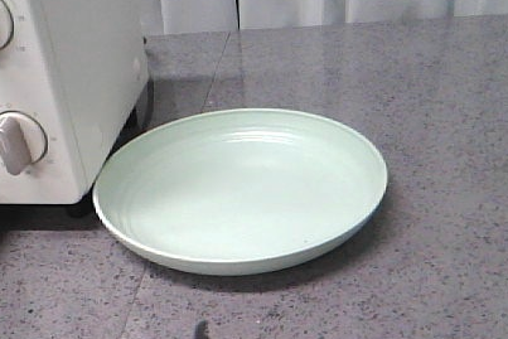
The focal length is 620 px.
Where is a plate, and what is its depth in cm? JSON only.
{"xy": [238, 192], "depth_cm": 44.4}
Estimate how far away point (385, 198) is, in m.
0.424
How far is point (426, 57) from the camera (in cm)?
60.9
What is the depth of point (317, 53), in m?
0.652
